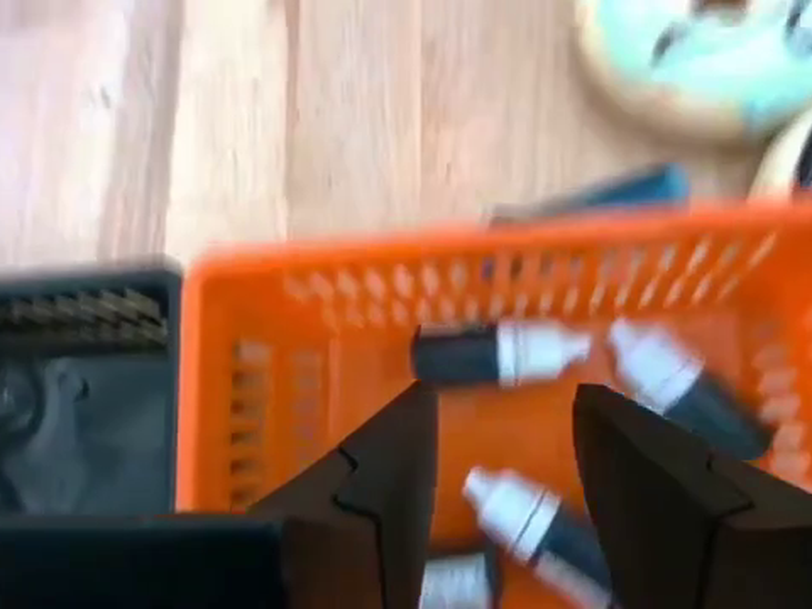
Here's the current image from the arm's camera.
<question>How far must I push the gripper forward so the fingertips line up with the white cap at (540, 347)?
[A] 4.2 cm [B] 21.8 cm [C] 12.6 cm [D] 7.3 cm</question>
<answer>A</answer>
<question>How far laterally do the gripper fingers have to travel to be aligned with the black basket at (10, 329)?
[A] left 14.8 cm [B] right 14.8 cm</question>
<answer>A</answer>
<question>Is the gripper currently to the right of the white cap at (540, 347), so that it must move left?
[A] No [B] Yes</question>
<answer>A</answer>
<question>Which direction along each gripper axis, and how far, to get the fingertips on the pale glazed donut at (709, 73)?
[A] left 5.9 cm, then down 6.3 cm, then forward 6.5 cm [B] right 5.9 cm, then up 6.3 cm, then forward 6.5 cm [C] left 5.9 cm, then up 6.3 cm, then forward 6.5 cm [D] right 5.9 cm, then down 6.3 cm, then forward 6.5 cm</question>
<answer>B</answer>
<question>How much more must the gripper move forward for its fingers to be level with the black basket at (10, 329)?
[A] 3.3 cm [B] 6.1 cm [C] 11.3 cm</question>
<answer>B</answer>
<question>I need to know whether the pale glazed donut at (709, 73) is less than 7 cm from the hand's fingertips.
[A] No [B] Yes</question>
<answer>A</answer>
